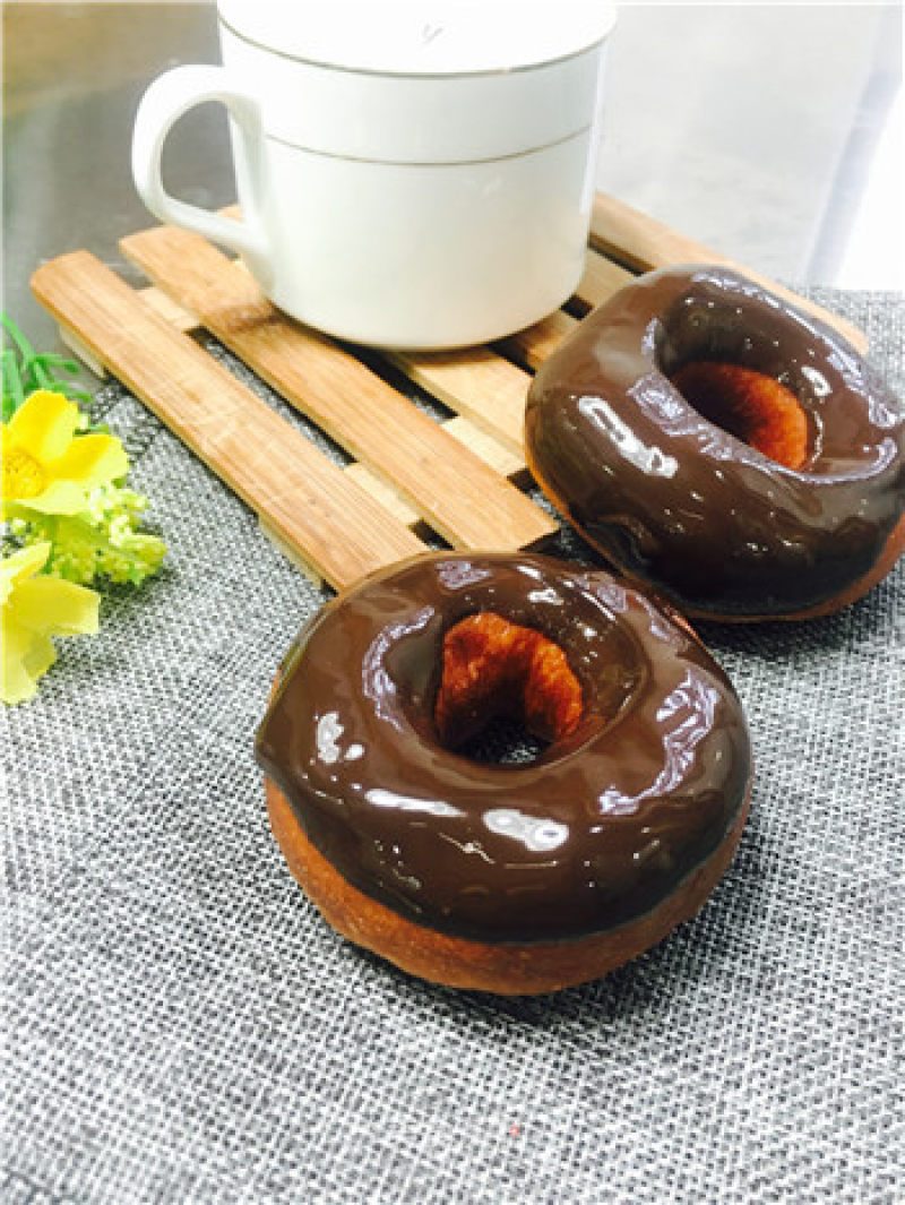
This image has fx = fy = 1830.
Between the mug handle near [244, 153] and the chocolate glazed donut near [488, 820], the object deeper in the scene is the mug handle.
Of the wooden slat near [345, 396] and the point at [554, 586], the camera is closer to the point at [554, 586].
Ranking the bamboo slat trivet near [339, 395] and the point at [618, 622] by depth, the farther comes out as the bamboo slat trivet near [339, 395].
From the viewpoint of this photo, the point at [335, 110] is 36.8 centimetres away.
